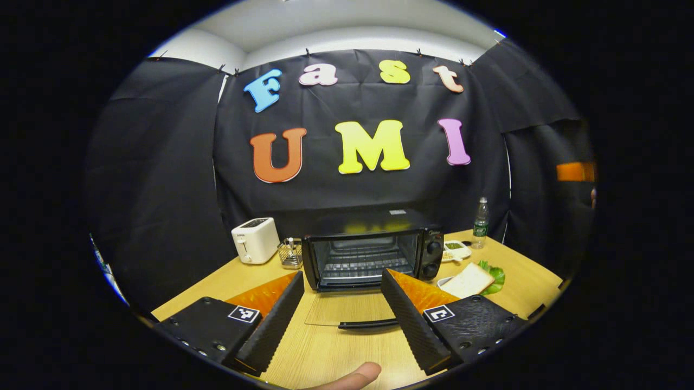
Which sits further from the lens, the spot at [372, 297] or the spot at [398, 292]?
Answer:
spot at [372, 297]
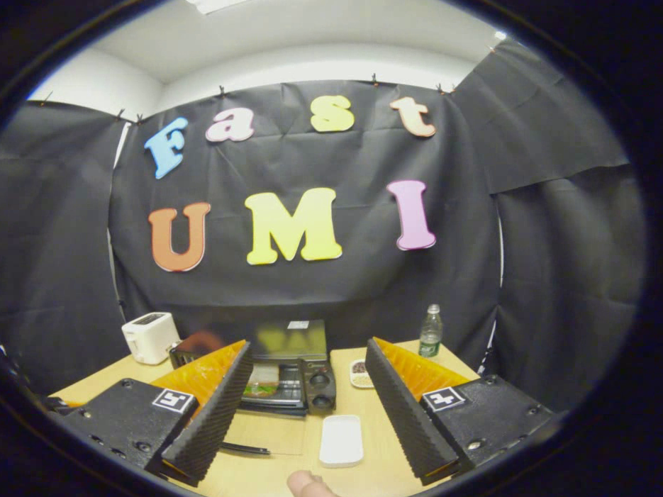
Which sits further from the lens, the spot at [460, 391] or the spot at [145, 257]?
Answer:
spot at [145, 257]
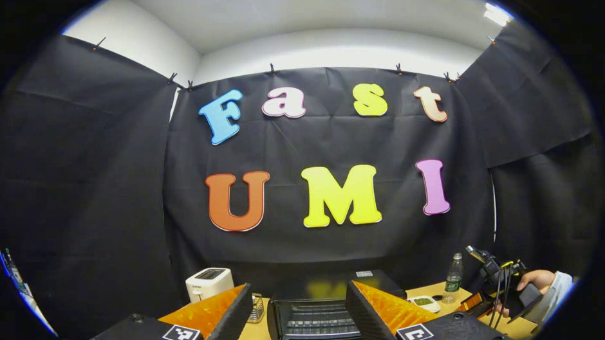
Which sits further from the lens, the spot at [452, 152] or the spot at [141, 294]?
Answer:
spot at [452, 152]
